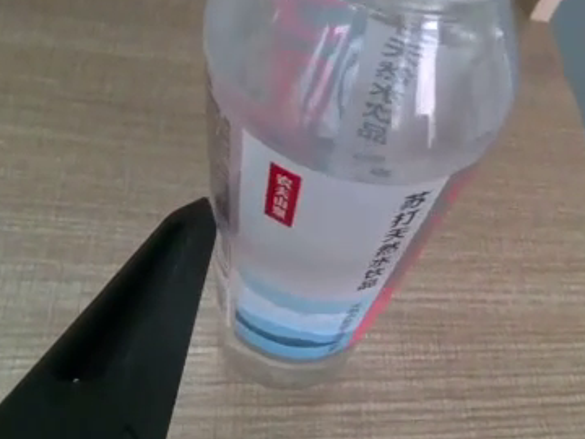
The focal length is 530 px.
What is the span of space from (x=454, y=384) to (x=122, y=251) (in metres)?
0.150

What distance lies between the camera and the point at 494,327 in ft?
0.765

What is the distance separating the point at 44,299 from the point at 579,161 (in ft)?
0.921

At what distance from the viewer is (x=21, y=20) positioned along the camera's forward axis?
0.956ft

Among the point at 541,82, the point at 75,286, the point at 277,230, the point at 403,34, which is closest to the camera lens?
the point at 403,34

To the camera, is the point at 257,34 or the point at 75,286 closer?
the point at 257,34

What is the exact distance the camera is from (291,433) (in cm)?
20.2

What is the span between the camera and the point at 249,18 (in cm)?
8.4

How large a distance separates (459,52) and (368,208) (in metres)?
0.030

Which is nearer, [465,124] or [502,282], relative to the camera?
[465,124]

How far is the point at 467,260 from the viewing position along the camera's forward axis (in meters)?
0.249

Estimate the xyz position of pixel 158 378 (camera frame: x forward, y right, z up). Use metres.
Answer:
(0.093, -0.022, -0.027)

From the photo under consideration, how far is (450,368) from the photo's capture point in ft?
0.725

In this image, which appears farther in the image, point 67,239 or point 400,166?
point 67,239

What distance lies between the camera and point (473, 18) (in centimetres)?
7.3

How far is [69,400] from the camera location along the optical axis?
75mm

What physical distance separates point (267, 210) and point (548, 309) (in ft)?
0.639

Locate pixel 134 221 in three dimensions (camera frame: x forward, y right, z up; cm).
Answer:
(24.1, -6.6, -0.1)

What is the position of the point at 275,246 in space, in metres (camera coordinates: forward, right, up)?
(0.110, -0.003, -0.006)

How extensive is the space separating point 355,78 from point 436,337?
0.175 m

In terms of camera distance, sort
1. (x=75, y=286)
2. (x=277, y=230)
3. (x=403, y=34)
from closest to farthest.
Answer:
(x=403, y=34), (x=277, y=230), (x=75, y=286)

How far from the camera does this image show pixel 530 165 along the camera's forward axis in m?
0.286

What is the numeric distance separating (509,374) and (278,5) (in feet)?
0.656
